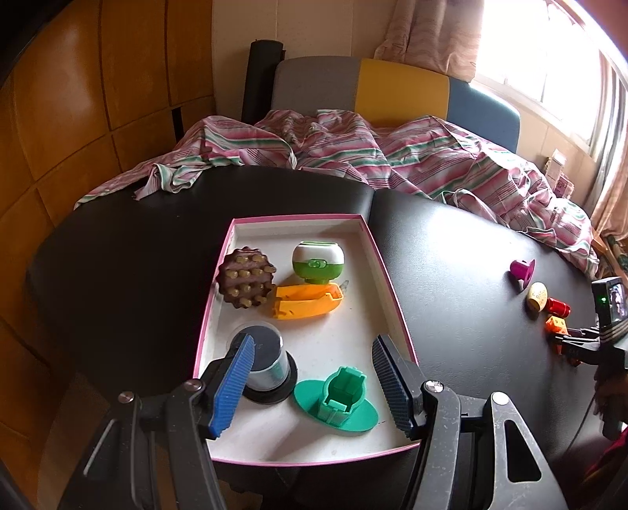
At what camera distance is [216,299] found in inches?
9.78

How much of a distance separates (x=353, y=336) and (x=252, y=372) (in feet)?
0.399

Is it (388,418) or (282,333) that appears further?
(282,333)

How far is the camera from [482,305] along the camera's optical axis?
280 mm

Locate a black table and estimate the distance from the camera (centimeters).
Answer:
(137, 255), 32.6 centimeters

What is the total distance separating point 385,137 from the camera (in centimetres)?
69.4

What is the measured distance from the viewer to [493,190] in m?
0.500

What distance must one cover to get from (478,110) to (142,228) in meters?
1.205

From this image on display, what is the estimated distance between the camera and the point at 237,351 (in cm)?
10.0

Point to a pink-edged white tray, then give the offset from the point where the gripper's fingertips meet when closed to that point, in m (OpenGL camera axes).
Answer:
(368, 310), offset (0.064, -0.006, -0.130)

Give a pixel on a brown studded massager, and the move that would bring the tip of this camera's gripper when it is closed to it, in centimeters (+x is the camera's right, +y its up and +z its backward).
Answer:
(245, 283), offset (-6.5, 2.6, -10.4)

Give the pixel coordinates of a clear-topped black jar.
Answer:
(263, 360)

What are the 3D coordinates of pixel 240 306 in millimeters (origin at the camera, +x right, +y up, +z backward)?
(-75, -34, -245)

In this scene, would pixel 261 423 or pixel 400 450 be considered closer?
pixel 400 450

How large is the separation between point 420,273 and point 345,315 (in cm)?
13.9

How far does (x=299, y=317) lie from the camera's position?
0.244 m

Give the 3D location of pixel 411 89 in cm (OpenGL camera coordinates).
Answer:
(39.7, 73.7, -69.0)

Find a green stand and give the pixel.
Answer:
(337, 399)

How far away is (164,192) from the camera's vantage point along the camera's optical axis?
0.474 metres

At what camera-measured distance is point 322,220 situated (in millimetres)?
340

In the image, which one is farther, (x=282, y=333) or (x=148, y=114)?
(x=148, y=114)

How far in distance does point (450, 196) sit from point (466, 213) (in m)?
0.104
